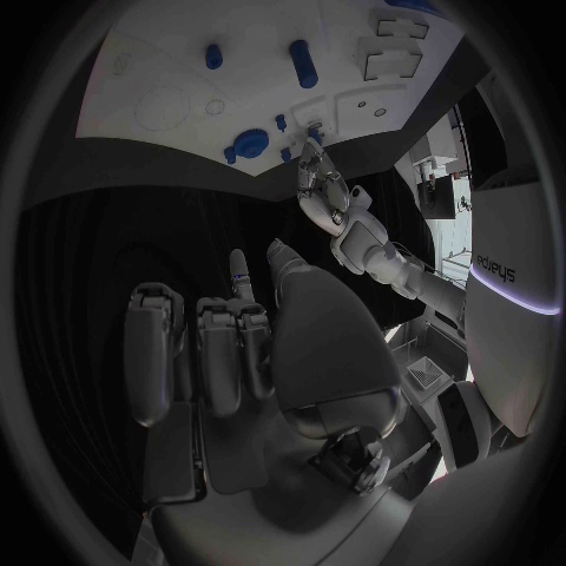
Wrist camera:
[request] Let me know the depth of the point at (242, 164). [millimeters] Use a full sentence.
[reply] The camera sees the point at (242, 164) at a depth of 313 mm.
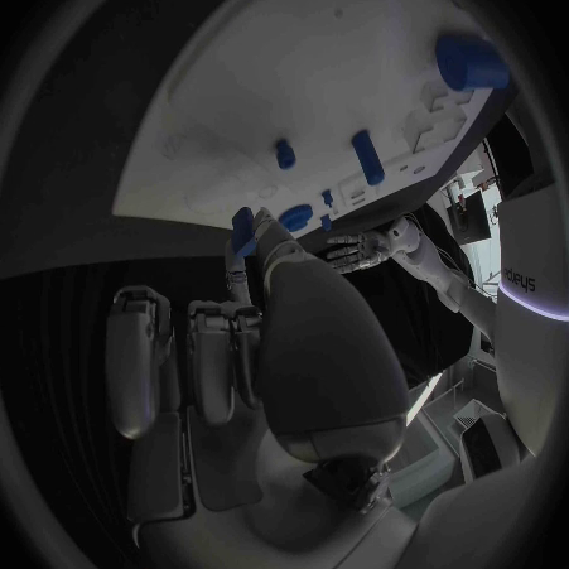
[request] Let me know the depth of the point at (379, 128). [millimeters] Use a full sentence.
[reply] The camera sees the point at (379, 128) at a depth of 111 mm.
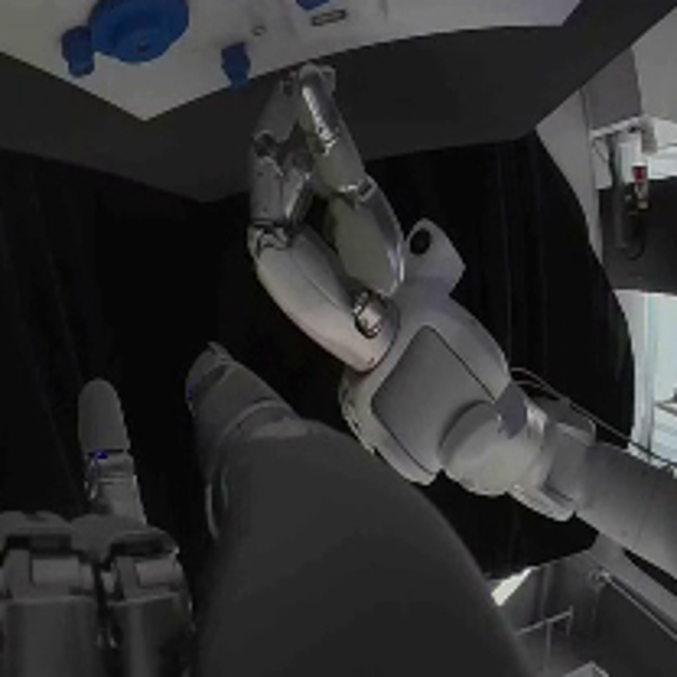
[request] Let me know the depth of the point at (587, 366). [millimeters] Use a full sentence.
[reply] The camera sees the point at (587, 366) at a depth of 1606 mm.
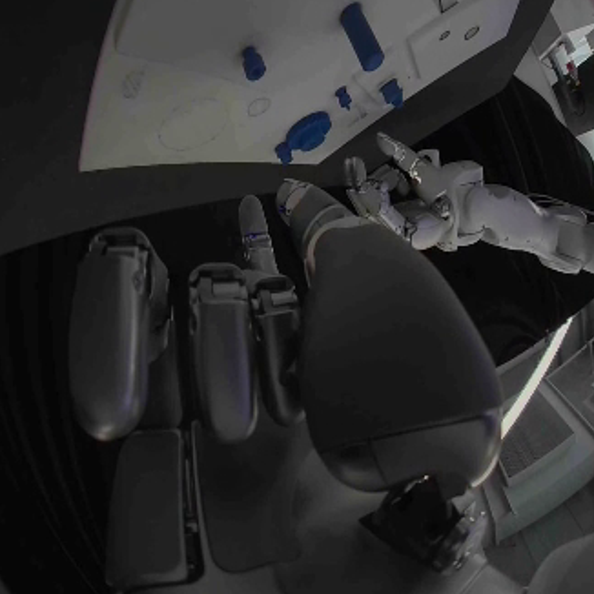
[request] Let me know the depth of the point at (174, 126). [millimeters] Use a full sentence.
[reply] The camera sees the point at (174, 126) at a depth of 167 mm.
